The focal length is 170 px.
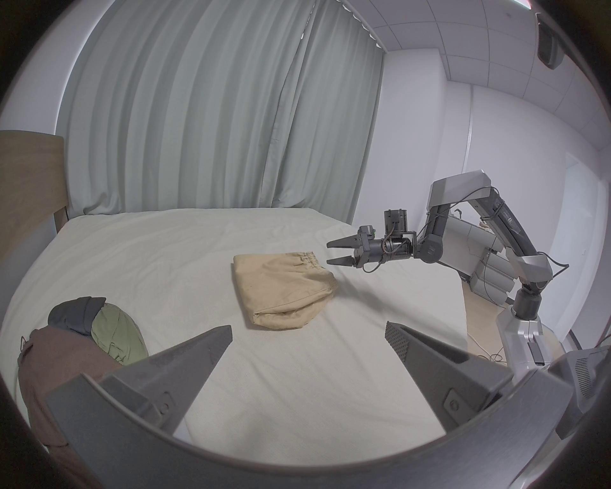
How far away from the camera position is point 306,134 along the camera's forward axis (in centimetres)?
129.4

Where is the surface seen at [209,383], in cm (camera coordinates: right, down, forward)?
(-14.5, 21.0, 18.1)

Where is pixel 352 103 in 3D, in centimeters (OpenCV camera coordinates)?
(51.3, -155.0, 142.7)

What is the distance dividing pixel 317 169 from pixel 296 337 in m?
1.557

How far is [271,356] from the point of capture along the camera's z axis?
255 mm

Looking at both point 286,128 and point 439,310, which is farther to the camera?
point 286,128

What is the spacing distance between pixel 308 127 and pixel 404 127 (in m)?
1.348

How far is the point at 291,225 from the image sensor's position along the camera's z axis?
1.002 m

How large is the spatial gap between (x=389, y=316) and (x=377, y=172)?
2.055 meters

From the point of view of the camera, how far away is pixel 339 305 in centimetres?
41.9

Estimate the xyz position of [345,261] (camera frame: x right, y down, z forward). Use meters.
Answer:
(0.107, 0.043, 0.428)

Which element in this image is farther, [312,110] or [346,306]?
[312,110]

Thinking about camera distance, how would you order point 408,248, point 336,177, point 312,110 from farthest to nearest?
point 336,177 > point 312,110 > point 408,248

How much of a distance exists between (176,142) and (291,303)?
3.724 ft

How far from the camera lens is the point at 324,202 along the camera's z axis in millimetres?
1868

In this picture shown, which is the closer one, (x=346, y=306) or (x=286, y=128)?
(x=346, y=306)

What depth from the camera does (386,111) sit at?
5.444 feet

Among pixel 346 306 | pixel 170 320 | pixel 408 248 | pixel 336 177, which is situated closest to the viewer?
pixel 170 320

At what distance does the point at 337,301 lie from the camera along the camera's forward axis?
0.434 metres

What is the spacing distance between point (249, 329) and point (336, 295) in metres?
0.254

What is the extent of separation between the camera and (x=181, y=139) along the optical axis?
0.756 meters

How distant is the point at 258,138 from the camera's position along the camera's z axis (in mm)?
1104

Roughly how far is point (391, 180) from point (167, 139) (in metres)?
2.280
